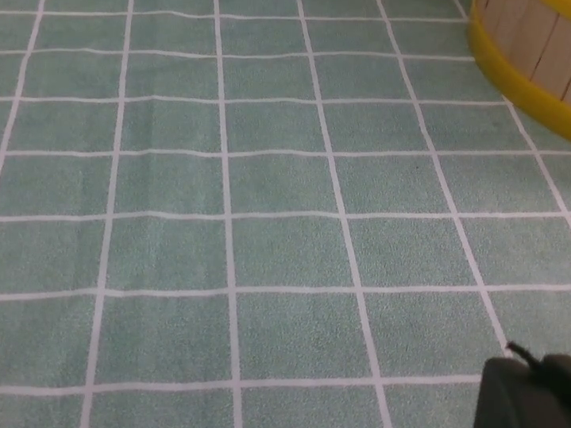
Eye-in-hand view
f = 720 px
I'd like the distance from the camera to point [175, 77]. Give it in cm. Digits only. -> 36.9
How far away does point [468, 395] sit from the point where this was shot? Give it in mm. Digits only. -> 246
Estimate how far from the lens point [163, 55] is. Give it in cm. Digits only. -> 38.2
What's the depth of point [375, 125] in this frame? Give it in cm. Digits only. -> 35.5
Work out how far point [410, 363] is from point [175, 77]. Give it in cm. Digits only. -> 19.6
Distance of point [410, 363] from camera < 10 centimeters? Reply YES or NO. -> NO
